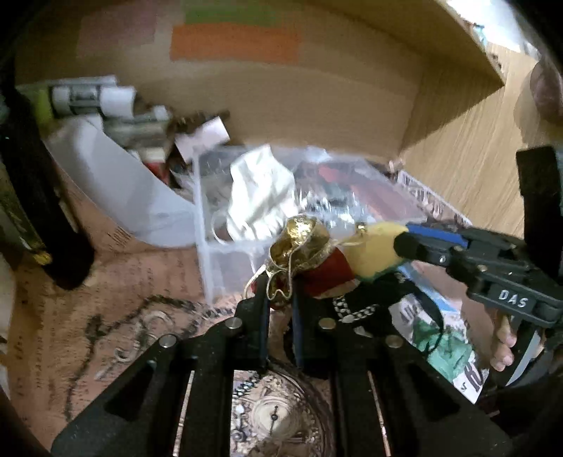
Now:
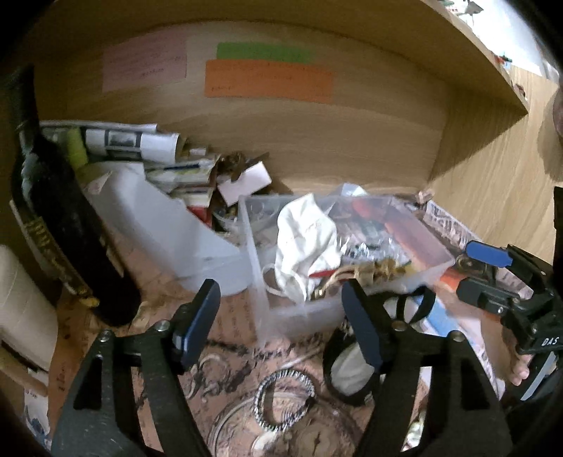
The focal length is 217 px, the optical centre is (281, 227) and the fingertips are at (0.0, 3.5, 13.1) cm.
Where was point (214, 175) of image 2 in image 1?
[172, 132]
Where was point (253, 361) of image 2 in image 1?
[200, 318]
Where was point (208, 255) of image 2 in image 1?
[161, 210]
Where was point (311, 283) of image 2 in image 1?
[266, 234]
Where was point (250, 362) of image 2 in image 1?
[196, 319]
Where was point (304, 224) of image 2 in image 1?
[259, 172]
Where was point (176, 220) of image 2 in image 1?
[130, 172]
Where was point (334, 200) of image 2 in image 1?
[297, 162]
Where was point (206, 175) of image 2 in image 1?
[162, 128]
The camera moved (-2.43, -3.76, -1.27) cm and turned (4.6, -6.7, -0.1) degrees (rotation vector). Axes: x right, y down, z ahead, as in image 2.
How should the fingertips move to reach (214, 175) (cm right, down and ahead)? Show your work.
Same point in image 1: (172, 132)
Lens distortion: too large to triangulate
Depth: about 27.2 cm
Right of the camera: about -8.9 cm
Down from the camera: about -6.8 cm
From the fingertips = (right, down, depth) - fingertips = (-8.9, -6.8, 27.2) - (0.0, 3.5, 13.1) = (-8.9, -10.3, 14.1) cm
Would the fingertips close on that exact spot? no
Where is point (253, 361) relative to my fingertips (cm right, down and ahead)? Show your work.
Same point in image 1: (200, 318)
Lens distortion: too large to triangulate
Depth: about 18.2 cm
Right of the camera: about -2.7 cm
Down from the camera: about 13.2 cm
From the fingertips = (right, down, depth) - fingertips = (-2.7, 13.2, 18.2) - (0.0, 3.5, 13.1) = (-2.7, 9.7, 5.1) cm
Would the fingertips close on that exact spot? no
